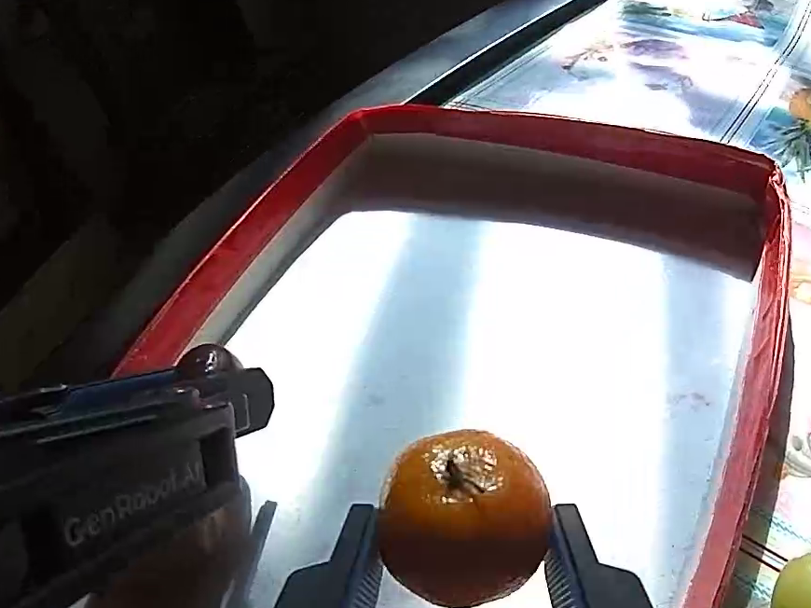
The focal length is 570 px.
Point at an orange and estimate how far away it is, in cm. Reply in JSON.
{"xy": [463, 518], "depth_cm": 10.1}
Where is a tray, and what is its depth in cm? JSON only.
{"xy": [577, 291], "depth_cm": 20.2}
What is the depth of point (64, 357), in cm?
24.4
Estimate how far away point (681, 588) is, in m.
0.137
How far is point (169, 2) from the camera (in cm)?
122.2
